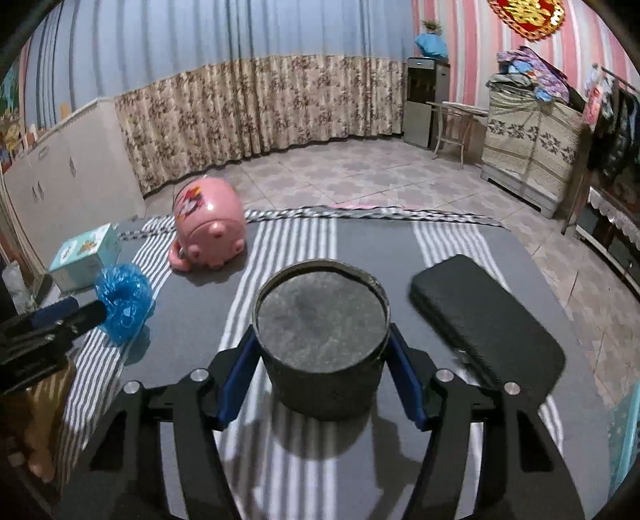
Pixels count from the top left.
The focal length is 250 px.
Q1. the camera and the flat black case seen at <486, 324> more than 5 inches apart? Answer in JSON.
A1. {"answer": true}

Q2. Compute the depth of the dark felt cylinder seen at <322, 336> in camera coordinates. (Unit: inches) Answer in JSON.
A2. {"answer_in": 3.8}

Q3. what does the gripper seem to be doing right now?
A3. it seems to be gripping or about to grip a dark round container on the table.

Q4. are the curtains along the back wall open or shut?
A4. the curtains are drawn shut.

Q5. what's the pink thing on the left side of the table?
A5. it's a shiny pink pig figure that looks like a piggy bank.

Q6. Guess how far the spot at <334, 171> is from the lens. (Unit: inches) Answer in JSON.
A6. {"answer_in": 67.1}

